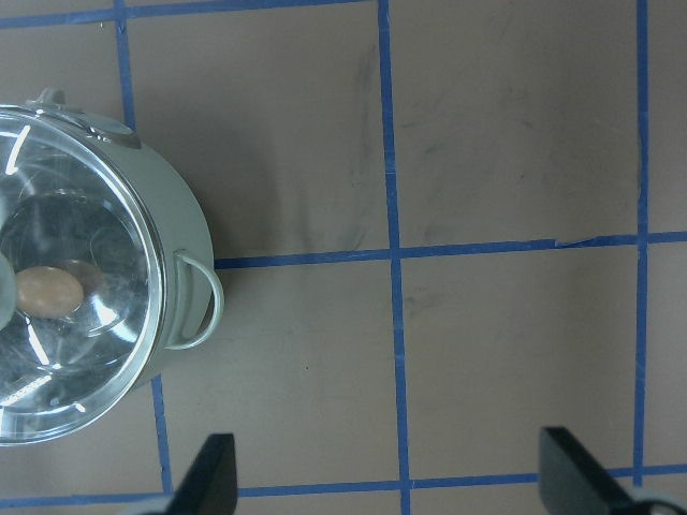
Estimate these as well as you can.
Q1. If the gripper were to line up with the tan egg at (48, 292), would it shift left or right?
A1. left

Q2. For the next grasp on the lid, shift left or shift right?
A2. left

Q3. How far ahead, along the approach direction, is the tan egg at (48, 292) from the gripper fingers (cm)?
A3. roughly 25.7 cm

